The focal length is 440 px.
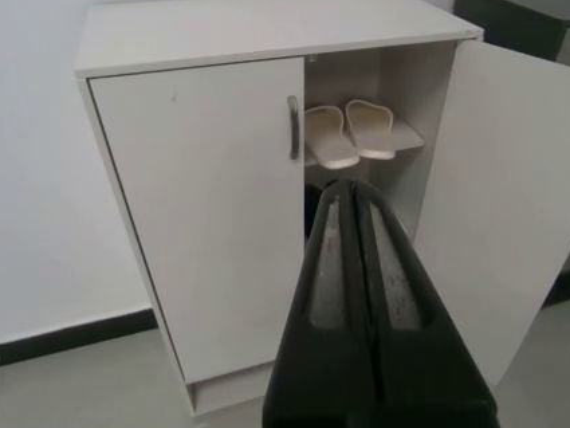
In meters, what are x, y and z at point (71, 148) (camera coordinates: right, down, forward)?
(-0.397, -0.123, 0.847)

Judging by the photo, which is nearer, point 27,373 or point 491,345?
point 491,345

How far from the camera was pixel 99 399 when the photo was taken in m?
1.044

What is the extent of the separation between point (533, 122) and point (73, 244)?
913 millimetres

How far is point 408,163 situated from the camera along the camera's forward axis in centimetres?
84.9

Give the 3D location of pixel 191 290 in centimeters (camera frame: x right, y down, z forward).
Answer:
(-15.2, 12.5, 72.8)

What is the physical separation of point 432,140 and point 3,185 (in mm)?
799

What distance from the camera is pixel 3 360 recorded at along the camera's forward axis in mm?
1105

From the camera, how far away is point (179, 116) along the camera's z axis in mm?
542

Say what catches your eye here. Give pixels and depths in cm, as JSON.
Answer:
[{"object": "cabinet", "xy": [264, 27], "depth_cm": 59.7}]

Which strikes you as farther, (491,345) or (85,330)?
(85,330)

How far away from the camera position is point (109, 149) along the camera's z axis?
537mm

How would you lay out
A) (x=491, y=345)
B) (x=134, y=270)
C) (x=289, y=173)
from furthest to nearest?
(x=134, y=270), (x=491, y=345), (x=289, y=173)

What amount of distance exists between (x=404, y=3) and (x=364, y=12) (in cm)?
9.7

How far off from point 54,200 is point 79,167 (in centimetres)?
9.4

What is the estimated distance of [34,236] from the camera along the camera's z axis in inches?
37.02

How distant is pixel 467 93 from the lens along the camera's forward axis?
0.644m

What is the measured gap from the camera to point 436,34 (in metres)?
0.581
